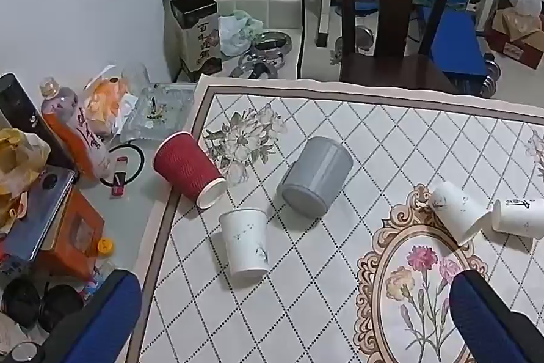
Seen from the camera, the offset of the grey cup near (315,179) from the red paper cup near (180,162) is 21 cm right, 2 cm down and 2 cm back.
Sliding the red paper cup near (180,162) over to the white paper cup near (245,226) would move it in the image in this vertical direction: down.
